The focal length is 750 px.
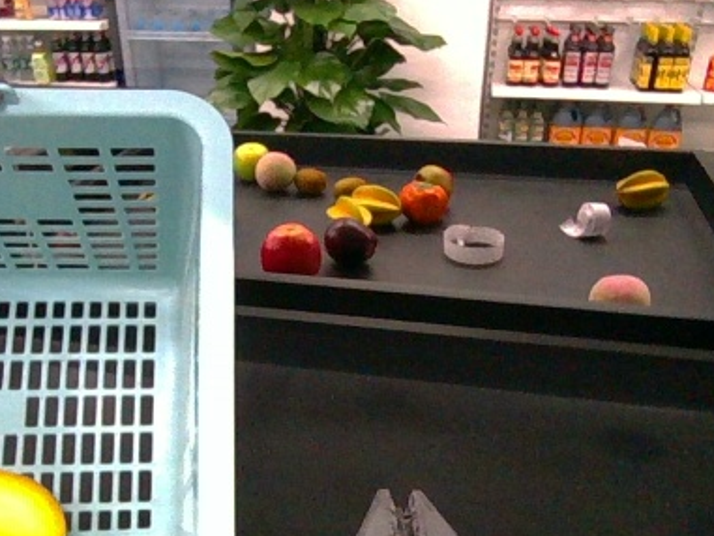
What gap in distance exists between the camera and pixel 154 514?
481 millimetres

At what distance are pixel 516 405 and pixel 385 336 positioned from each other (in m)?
0.170

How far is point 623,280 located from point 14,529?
32.96 inches

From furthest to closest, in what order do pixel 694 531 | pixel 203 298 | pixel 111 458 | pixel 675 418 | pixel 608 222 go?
1. pixel 608 222
2. pixel 675 418
3. pixel 694 531
4. pixel 111 458
5. pixel 203 298

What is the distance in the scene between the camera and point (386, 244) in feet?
4.140

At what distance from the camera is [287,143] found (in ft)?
5.365

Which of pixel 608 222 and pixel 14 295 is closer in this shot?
pixel 14 295

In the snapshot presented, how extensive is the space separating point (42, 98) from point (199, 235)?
4.34 inches

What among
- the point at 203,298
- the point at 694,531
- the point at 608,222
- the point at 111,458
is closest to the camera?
the point at 203,298

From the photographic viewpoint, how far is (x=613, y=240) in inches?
49.55

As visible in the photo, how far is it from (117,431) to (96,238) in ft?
0.439

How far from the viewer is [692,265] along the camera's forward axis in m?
1.169

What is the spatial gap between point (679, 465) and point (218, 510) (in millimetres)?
582

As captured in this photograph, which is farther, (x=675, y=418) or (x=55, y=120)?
(x=675, y=418)

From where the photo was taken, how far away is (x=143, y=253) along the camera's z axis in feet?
1.678

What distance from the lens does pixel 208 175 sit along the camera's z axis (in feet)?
1.288

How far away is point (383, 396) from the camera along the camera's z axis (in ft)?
2.821

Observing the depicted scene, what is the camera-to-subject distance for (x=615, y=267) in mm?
1172

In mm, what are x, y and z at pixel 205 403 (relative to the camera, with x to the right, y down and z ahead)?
(-72, 64, 345)

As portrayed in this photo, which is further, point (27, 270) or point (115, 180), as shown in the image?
point (27, 270)

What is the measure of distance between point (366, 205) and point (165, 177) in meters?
0.880

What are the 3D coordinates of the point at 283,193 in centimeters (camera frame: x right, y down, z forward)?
(-14.3, -14.1, 146.3)

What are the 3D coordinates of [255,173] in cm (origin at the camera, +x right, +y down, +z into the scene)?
(-19.9, -18.3, 148.0)
